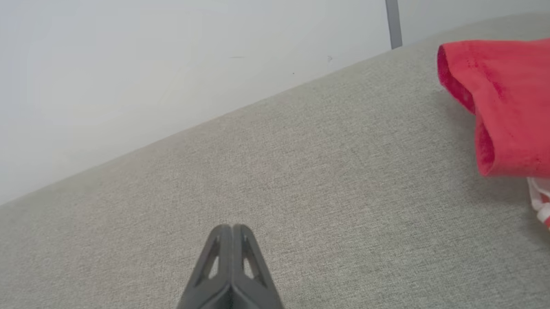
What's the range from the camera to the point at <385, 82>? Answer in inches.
The point at <385, 82> sits about 14.2 in away.

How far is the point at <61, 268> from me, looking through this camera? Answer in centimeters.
Maybe 26.8 cm.

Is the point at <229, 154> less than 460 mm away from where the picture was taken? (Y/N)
Y.

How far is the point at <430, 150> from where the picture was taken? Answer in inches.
About 10.0 in.

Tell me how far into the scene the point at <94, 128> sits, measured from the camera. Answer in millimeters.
It's about 573 mm away.

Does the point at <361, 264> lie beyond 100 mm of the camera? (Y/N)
Y.

